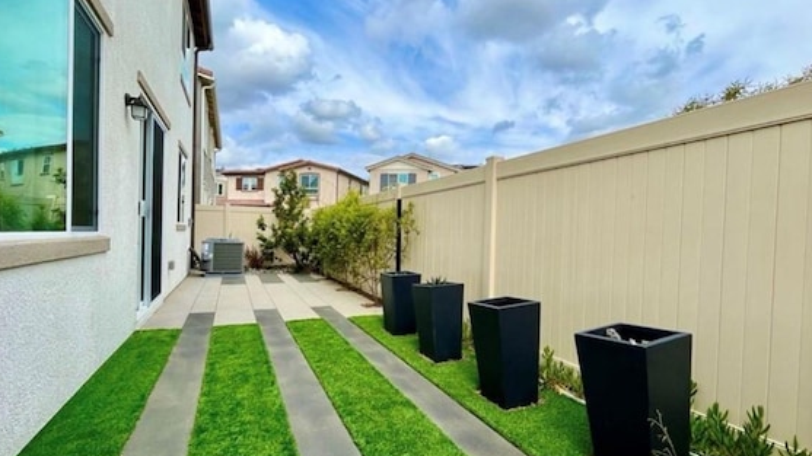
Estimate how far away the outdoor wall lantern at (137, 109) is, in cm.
451.6
